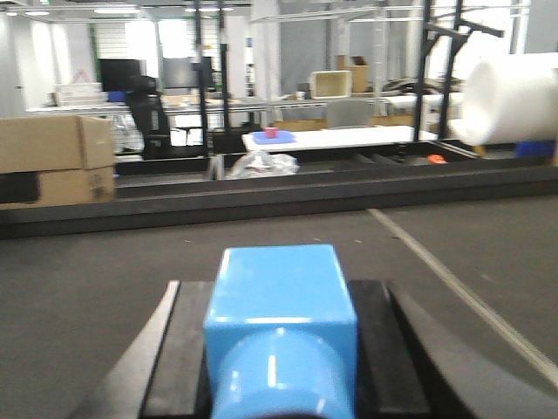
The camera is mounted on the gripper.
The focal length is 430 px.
- which is nearer, the spot at (504, 136) or the light blue plastic block at (281, 319)
Answer in a sentence.
- In the comparison between the spot at (504, 136) and the light blue plastic block at (281, 319), the closer to the camera is the light blue plastic block at (281, 319).
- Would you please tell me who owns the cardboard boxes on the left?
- I'm sorry, but I can't tell from the photo who owns the cardboard boxes.
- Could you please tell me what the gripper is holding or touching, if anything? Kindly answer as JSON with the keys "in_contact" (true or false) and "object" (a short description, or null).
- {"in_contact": true, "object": "light blue object with a square-edged top and a rounded lower part"}
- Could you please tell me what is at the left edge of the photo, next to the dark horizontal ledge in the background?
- Brown cardboard boxes are at the left edge, next to the dark ledge.
- What's the camera's distance to the spot at (64, 388) (cm)? Answer in a sentence.
- In camera coordinates, the spot at (64, 388) has a depth of 56.1 cm.
- Tell me the distance from the viewpoint to the spot at (25, 300). (in cm) Answer in a sentence.
- From the viewpoint of this photo, the spot at (25, 300) is 77.4 cm away.
- dist the spot at (166, 221) to the light blue plastic block at (281, 319) (cm)? Answer in a sentence.
- Taking depth into account, the spot at (166, 221) and the light blue plastic block at (281, 319) are 102.8 cm apart.
